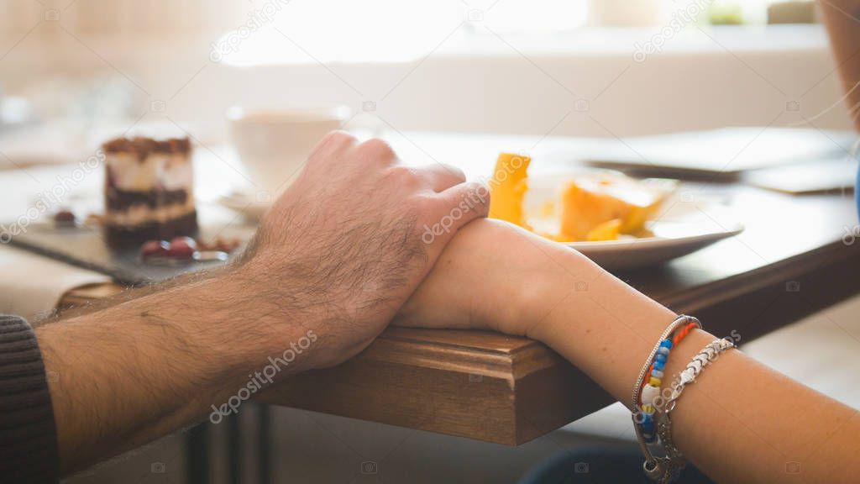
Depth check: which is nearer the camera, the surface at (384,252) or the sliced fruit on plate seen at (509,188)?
surface at (384,252)
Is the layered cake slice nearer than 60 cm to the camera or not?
nope
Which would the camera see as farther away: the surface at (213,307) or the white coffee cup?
white coffee cup
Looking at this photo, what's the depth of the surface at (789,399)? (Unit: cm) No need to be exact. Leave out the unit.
73
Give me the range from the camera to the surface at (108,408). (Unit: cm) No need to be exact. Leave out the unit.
73
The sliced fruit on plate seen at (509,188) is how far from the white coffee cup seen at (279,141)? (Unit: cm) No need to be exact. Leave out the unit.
30
